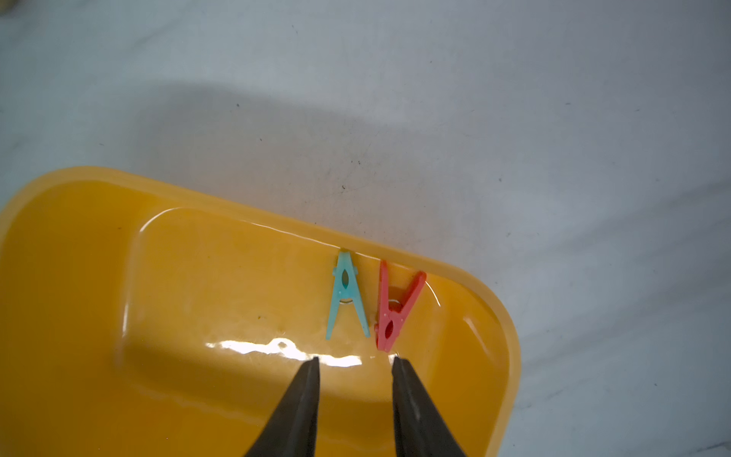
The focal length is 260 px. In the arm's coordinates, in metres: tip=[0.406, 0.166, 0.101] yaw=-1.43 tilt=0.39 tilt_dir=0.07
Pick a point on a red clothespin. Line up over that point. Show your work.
Red clothespin: pixel (395, 312)
Where the gripper would land: (356, 301)
Error right in the image ≈ 0.026 m
Error up in the image ≈ -0.005 m
Image right, in the arm's axes = (cos(yaw), sin(yaw)) = (cos(-1.43), sin(-1.43)) = (0.140, -0.990)
Image up, in the arm's axes = (-sin(yaw), cos(yaw)) = (0.990, 0.140)
Move = error right × image right + error up × image up = 0.026 × (0.140, -0.990) + (-0.005) × (0.990, 0.140) = (-0.001, -0.026) m
Goal = tip + move = (0.406, 0.166) + (-0.001, -0.026) = (0.405, 0.140) m
Distance to move = √((-0.001)² + (-0.026)²) = 0.026 m
Already lined up (within 0.02 m)? 0.026 ≥ 0.02, so no
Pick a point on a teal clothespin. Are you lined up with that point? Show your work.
Teal clothespin: pixel (348, 296)
Where the gripper would land: (356, 301)
Error right in the image ≈ -0.005 m
Error up in the image ≈ 0.003 m
Image right, in the arm's axes = (cos(yaw), sin(yaw)) = (cos(-1.43), sin(-1.43)) = (0.140, -0.990)
Image up, in the arm's axes = (-sin(yaw), cos(yaw)) = (0.990, 0.140)
Move = error right × image right + error up × image up = -0.005 × (0.140, -0.990) + 0.003 × (0.990, 0.140) = (0.002, 0.005) m
Goal = tip + move = (0.406, 0.166) + (0.002, 0.005) = (0.408, 0.171) m
Distance to move = √(0.002² + 0.005²) = 0.005 m
Lined up (within 0.02 m)? 0.005 < 0.02, so yes
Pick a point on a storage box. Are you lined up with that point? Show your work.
Storage box: pixel (198, 296)
Where the gripper would land: (356, 301)
Error right in the image ≈ -0.107 m
Error up in the image ≈ 0.001 m
Image right, in the arm's axes = (cos(yaw), sin(yaw)) = (cos(-1.43), sin(-1.43)) = (0.140, -0.990)
Image up, in the arm's axes = (-sin(yaw), cos(yaw)) = (0.990, 0.140)
Move = error right × image right + error up × image up = -0.107 × (0.140, -0.990) + 0.001 × (0.990, 0.140) = (-0.014, 0.106) m
Goal = tip + move = (0.406, 0.166) + (-0.014, 0.106) = (0.392, 0.272) m
Distance to move = √((-0.014)² + 0.106²) = 0.107 m
Lined up (within 0.02 m)? 0.107 ≥ 0.02, so no
